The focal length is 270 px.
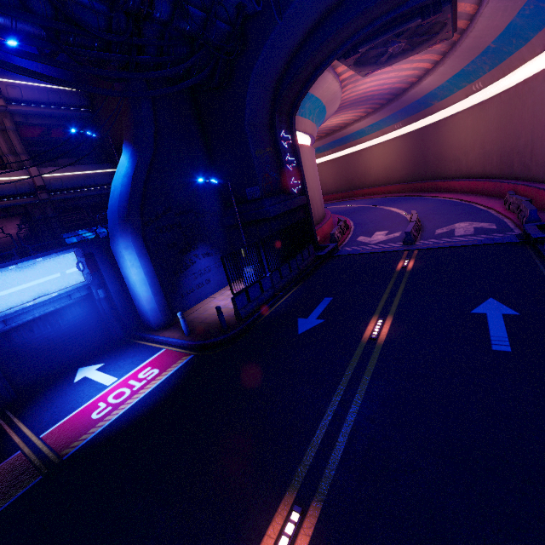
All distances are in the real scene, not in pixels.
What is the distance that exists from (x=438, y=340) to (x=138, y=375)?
9825mm

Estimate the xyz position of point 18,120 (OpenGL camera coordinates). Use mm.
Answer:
(-13927, 8328, -14930)

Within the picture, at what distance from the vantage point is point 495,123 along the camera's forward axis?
2164 cm

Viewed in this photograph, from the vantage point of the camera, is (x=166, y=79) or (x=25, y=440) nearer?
(x=25, y=440)

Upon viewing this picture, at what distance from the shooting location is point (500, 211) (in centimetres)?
1783

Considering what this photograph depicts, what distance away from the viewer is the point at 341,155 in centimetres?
4988

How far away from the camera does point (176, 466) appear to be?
5.83m

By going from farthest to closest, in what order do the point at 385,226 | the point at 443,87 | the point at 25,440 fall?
the point at 443,87
the point at 385,226
the point at 25,440

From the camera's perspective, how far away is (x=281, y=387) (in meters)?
7.36

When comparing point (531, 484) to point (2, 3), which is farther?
point (2, 3)

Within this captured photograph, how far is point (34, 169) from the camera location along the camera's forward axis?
1460cm

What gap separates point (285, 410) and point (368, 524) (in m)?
2.76

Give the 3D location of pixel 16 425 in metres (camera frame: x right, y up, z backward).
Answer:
(-8.11, -4.84, -8.63)

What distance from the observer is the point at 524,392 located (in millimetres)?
5484

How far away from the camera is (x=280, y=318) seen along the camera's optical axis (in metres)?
11.2

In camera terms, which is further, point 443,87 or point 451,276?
point 443,87

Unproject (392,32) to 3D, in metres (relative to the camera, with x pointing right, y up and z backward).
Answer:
(6.04, 12.11, -13.77)

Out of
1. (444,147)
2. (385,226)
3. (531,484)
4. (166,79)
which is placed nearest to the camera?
(531,484)

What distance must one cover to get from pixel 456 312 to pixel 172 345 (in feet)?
34.3

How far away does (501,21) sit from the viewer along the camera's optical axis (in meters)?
14.9

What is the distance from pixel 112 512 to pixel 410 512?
5.35 meters

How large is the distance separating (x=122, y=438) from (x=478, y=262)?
46.9ft

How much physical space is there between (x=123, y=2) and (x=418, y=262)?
14804mm
